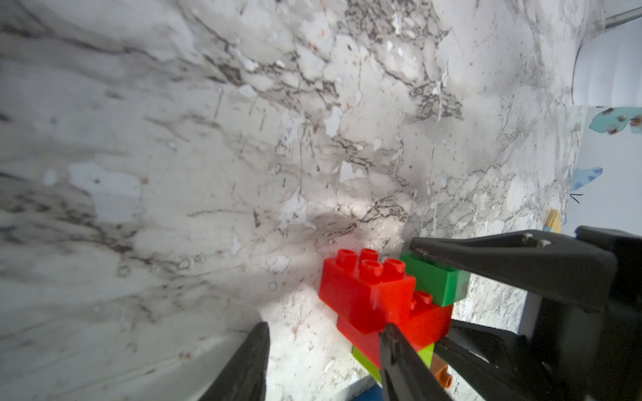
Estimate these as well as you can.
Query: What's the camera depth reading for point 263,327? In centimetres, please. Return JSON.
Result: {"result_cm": 8.9}
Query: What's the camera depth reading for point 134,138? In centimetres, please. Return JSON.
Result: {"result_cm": 6.4}
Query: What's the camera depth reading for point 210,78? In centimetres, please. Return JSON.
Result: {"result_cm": 7.3}
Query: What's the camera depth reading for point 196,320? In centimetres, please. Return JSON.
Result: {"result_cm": 8.0}
